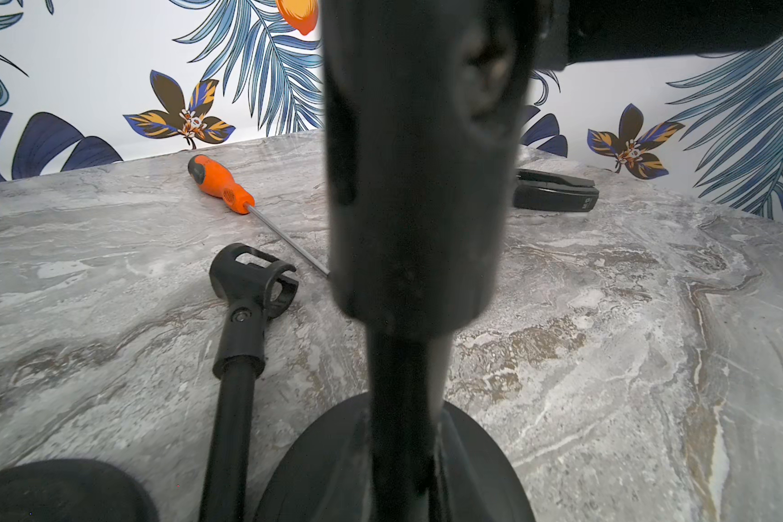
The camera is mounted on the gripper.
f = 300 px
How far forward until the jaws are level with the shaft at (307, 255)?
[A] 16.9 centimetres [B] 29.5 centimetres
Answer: [A]
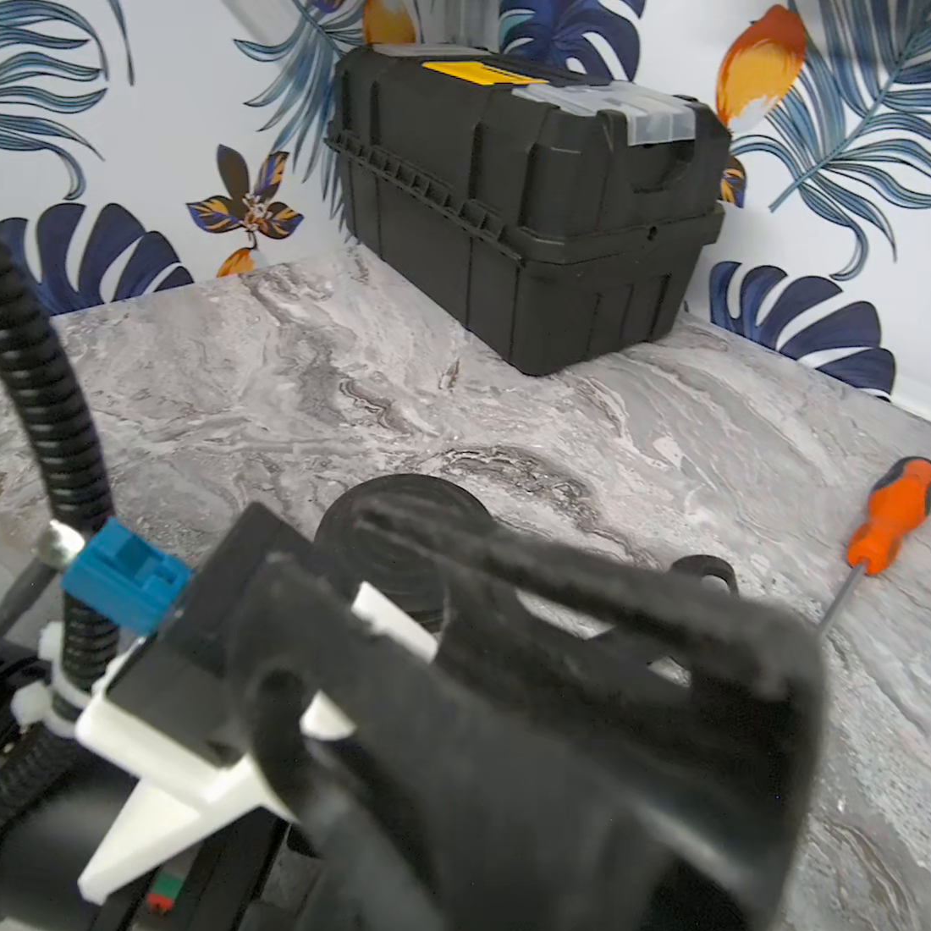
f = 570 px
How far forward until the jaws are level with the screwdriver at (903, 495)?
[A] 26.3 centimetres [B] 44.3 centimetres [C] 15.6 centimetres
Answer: [A]
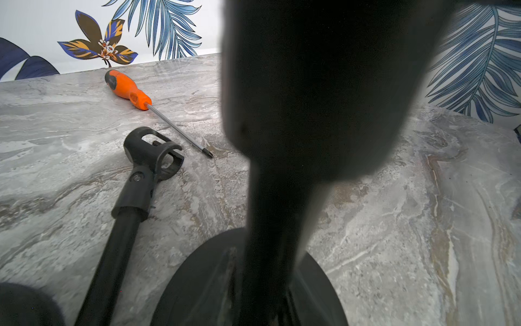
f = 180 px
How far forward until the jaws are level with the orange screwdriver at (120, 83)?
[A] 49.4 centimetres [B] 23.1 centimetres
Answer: [B]
